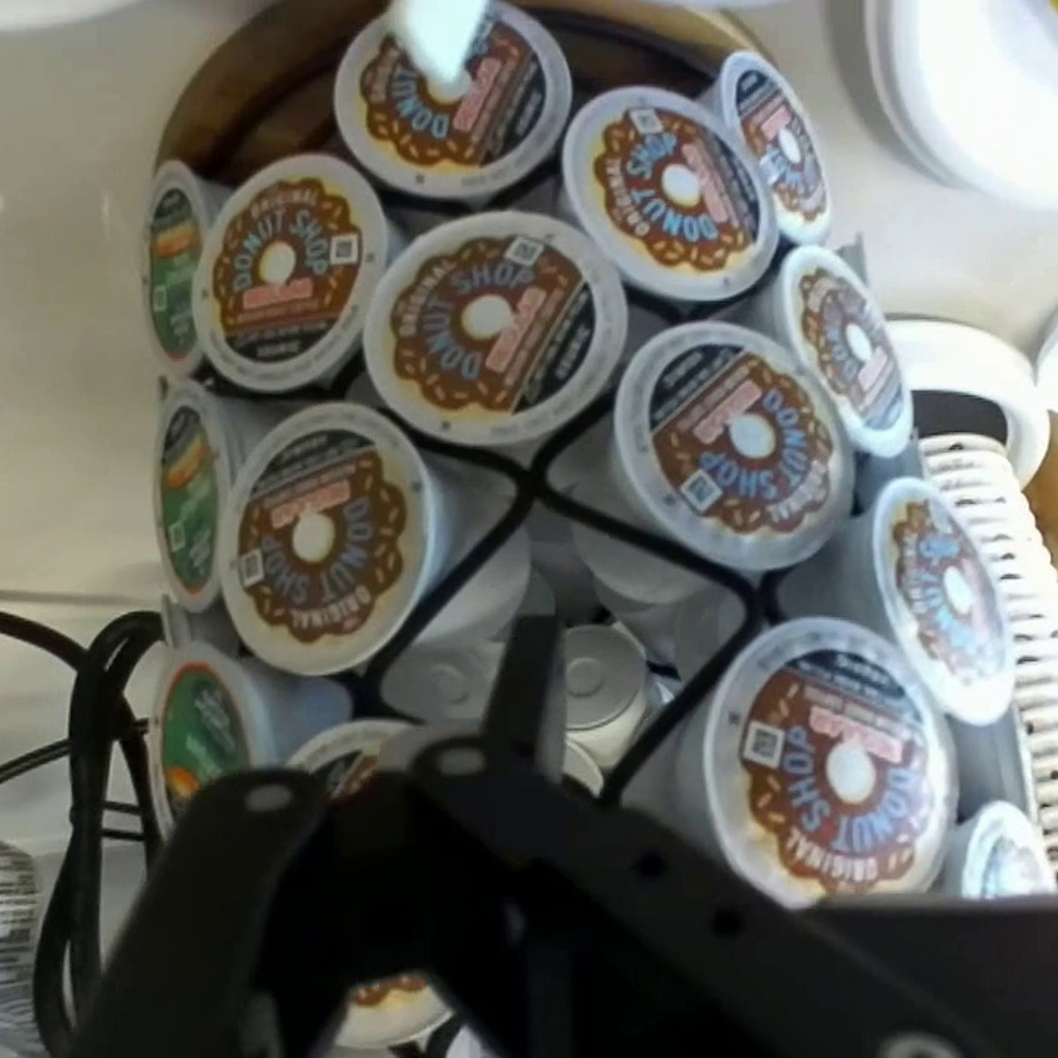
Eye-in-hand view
Input: What's the Donut Shop coffee pod at pixel x=497, y=306's width?
(A) 30 millimetres
(B) 19 millimetres
(C) 47 millimetres
(D) 12 millimetres
Output: (C) 47 millimetres
